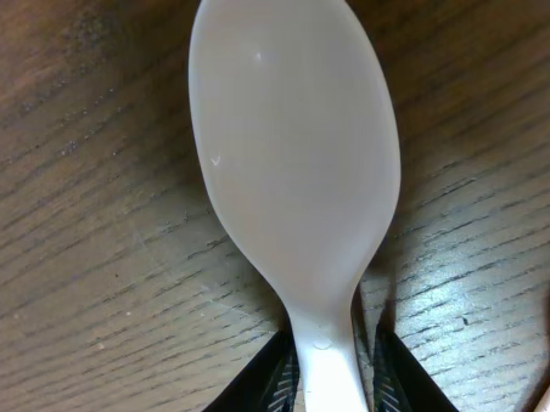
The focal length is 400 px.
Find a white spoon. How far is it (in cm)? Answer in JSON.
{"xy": [292, 111], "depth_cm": 6.4}
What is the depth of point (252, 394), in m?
0.062
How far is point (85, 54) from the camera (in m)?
0.065
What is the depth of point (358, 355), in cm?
9.7
